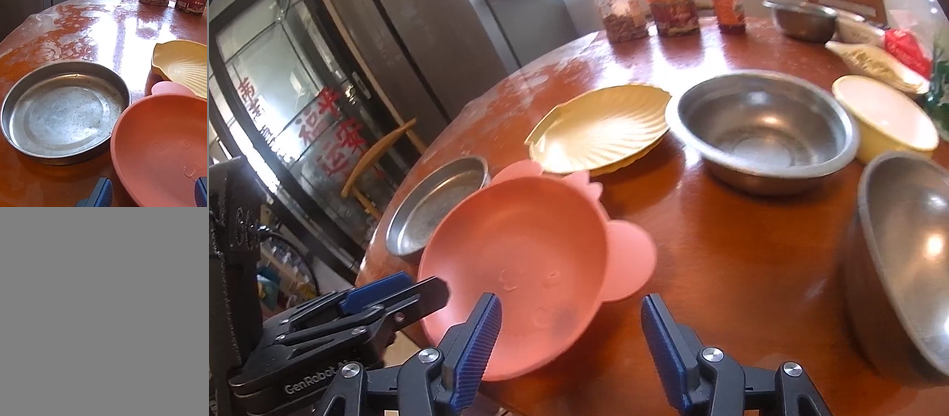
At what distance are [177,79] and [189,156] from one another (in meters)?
0.127

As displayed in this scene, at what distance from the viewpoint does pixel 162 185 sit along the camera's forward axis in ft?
0.470

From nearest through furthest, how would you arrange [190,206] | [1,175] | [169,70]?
[190,206] < [1,175] < [169,70]

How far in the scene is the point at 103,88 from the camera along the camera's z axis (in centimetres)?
23.3

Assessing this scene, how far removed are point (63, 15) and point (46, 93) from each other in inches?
12.40

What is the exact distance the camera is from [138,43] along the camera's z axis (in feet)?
1.109

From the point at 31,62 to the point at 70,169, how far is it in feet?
0.652

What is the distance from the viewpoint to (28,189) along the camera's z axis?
5.91 inches

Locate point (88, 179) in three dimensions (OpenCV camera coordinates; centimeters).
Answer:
(-1.4, 6.3, 15.6)

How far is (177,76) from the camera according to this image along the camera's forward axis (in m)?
0.262

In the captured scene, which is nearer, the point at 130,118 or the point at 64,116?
the point at 130,118

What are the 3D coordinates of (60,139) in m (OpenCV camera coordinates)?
(-0.043, 0.033, 0.186)

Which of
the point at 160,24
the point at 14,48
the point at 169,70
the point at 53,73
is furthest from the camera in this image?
the point at 160,24

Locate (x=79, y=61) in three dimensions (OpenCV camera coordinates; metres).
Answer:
(-0.032, -0.053, 0.246)

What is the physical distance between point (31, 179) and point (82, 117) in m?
0.082

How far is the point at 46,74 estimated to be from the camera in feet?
0.800

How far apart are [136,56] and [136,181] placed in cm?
21.6

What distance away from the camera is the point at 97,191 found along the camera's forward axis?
0.103 metres

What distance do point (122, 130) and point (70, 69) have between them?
12.7 centimetres

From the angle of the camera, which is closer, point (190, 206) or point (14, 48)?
point (190, 206)

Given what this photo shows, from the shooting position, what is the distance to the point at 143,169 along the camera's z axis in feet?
0.496

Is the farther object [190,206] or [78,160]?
[78,160]

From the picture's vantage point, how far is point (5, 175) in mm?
159
